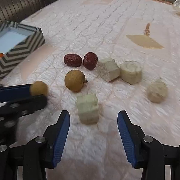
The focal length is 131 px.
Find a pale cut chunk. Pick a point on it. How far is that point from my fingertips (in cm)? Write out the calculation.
Where the fingertips would meet: at (92, 117), depth ~ 12.9 cm
Pale cut chunk: at (87, 108), depth ~ 12.5 cm
Forward = object depth - fingertip depth = 12.5 - 12.9 = -0.4 cm
Right of the fingertips ~ -0.4 cm
Down from the fingertips ~ -1.0 cm
Total distance = sqrt(forward**2 + right**2 + down**2) = sqrt((-0.4)**2 + (-0.4)**2 + (-1.0)**2) = 1.1 cm
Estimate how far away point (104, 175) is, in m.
0.10
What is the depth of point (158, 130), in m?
0.12
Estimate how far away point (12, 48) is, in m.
0.20
